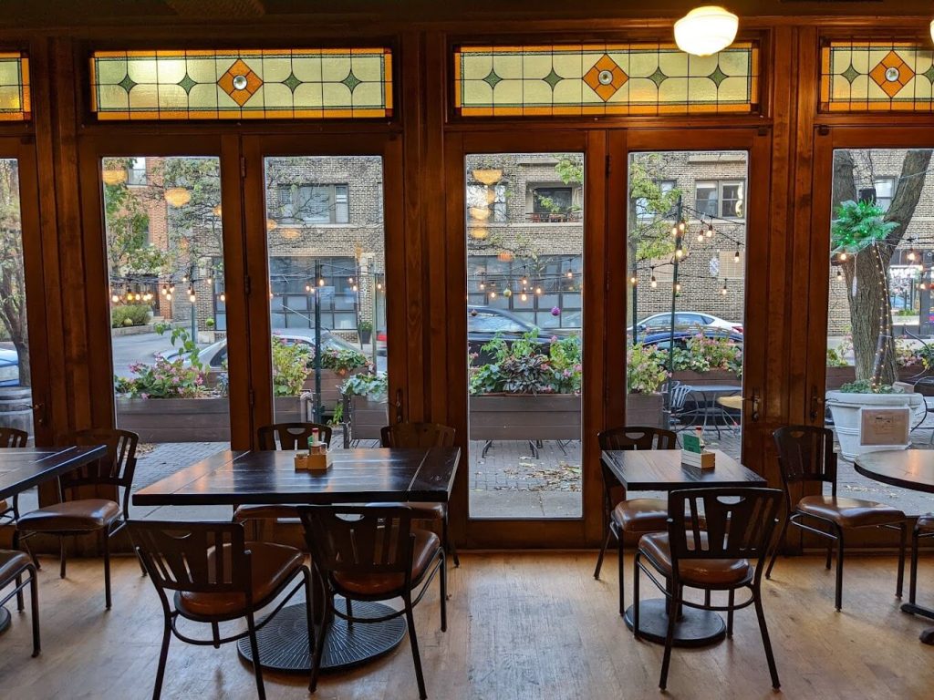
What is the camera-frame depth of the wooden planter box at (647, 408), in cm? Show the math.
Edges: (625, 410), (663, 410)
Physical size parallel to the image plane: about 23.7 cm
Apparent size = 663 - 625 = 38 px
Focal length: about 670 px
Distance = focal length * physical size / apparent size = 670 * 23.7 / 38 = 417.9 cm
